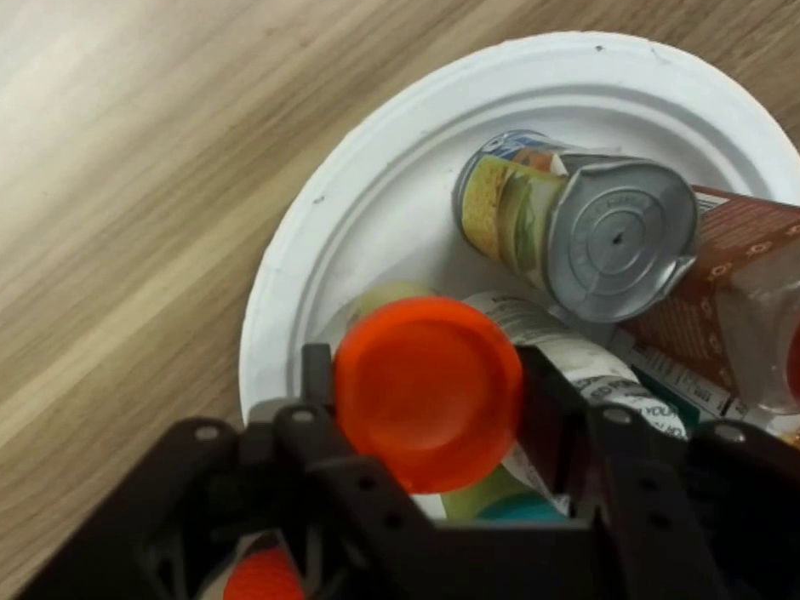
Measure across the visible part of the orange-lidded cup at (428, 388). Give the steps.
True span ~ 5.2 cm
Edges: (428, 290), (428, 494)
Apparent span = 494 - 290 = 204 px
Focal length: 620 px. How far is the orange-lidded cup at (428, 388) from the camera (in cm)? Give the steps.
Depth = focal length * true span / apparent span = 620 * 5.2 / 204 = 15.8 cm
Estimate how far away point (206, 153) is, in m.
0.208
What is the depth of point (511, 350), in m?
0.155
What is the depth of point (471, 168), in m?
0.209
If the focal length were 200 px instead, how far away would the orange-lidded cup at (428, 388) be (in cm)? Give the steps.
Depth = focal length * true span / apparent span = 200 * 5.2 / 204 = 5.1 cm
